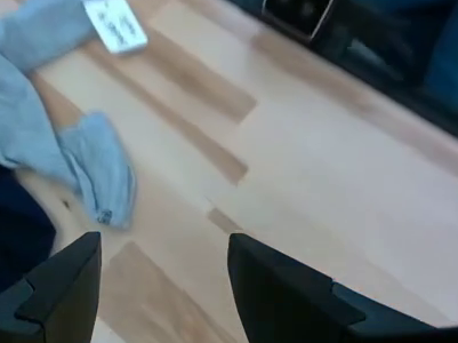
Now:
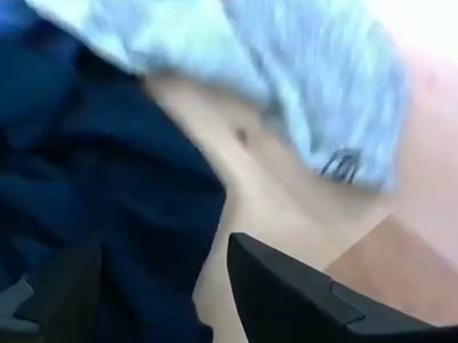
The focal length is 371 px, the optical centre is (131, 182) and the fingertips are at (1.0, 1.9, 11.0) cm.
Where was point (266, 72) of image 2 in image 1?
[75, 173]
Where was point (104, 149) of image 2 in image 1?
out of view
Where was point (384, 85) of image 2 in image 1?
[123, 183]
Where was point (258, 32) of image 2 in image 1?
[72, 152]
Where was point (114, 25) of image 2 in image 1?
out of view
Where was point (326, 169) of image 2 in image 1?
[98, 218]
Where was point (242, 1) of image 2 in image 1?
[65, 136]
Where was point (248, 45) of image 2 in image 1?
[68, 158]
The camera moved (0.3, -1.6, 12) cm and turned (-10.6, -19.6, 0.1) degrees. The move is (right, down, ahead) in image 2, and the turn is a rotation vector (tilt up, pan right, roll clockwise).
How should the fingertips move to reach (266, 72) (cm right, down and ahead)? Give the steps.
Match in image 1: (75, 173)
Lens distortion: small
Corrected for the turn = (75, 173) rotated by (10.6, 19.6, -0.1) degrees = (204, 102)
Shift in x = 204 − 266 = -62 px
Pixels from centre = 204 − 131 = 73 px
Depth = (focal length × move right − pixels from centre × move ahead) / shift = (371 × 0.3 − 73 × 12) / (-62) = (111.3 − 876) / (-62) = -764.7 / (-62) = 12.3 cm
Right of the camera = (x − centre x) × depth / focal length = (266 − 131) × 12.3 / 371 = 4.5 cm
Down from the camera = (y − centre y) × depth / focal length = (72 − 182) × 12.3 / 371 = -3.6 cm
Offset = (right, down, depth) − fingertips = (4.5, -3.6, 12.3) − (1.0, 1.9, 11.0) = (3.5, -5.5, 1.3) cm
Would closing now pinch that exact spot? no
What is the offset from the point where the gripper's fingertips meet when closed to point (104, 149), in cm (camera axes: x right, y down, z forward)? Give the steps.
Match in image 1: out of view, so can't triangulate
Estimated depth ≈ 12.4 cm
Right of the camera = (x − centre x) × depth / focal length = (104 − 131) × 12.4 / 371 = -0.9 cm
Down from the camera = (y − centre y) × depth / focal length = (149 − 182) × 12.4 / 371 = -1.1 cm
Offset = (right, down, depth) − fingertips = (-0.9, -1.1, 12.4) − (1.0, 1.9, 11.0) = (-1.9, -3.0, 1.4) cm
Would closing now pinch that exact spot? no
